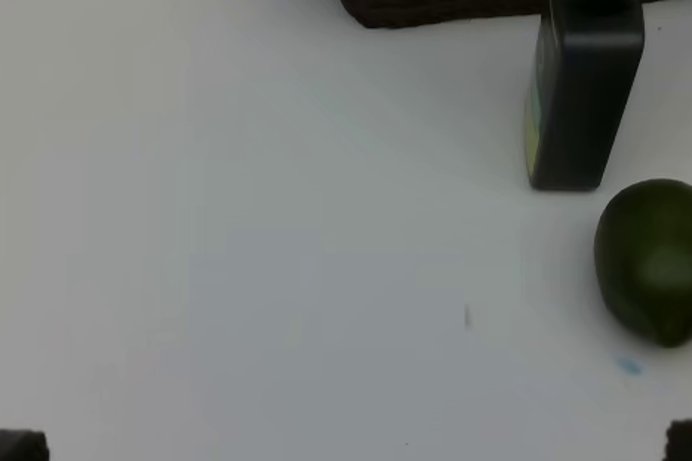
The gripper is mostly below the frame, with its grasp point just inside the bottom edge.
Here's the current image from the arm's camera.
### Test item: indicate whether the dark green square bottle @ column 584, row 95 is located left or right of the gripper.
Right.

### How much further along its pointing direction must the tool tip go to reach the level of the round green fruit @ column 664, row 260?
About 9 inches.

